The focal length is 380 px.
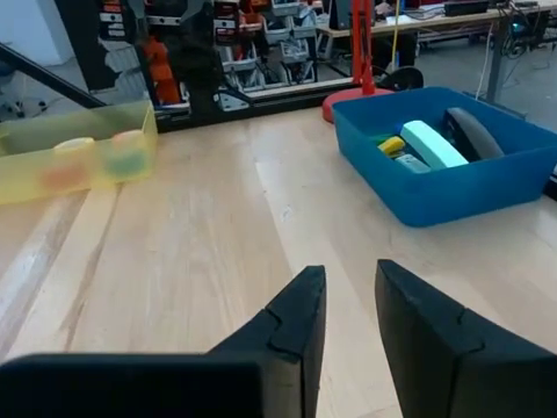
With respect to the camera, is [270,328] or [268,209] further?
[268,209]

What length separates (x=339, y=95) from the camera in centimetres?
69.8

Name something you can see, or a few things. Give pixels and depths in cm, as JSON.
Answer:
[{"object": "dark stapler", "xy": [474, 132], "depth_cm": 43.4}]

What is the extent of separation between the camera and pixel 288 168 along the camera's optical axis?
0.535 metres

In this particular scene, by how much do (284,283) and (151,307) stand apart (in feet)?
0.386

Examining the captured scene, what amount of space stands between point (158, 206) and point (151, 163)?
0.112 m

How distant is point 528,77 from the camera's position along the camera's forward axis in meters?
3.736

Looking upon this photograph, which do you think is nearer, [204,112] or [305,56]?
[204,112]

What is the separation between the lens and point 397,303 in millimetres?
82

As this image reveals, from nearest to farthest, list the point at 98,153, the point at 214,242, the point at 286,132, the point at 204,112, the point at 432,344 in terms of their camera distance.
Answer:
the point at 432,344
the point at 214,242
the point at 98,153
the point at 286,132
the point at 204,112

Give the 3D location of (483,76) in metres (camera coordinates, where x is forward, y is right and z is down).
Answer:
(3.744, 2.142, -1.392)

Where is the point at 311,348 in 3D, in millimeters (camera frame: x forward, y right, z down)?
(65, 6, 24)

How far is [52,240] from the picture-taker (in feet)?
1.485

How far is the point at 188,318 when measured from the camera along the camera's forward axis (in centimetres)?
31.9

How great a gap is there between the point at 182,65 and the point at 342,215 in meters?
0.444

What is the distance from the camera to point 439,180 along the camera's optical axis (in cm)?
34.4

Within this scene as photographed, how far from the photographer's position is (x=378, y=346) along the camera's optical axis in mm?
267

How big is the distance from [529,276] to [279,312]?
0.313m
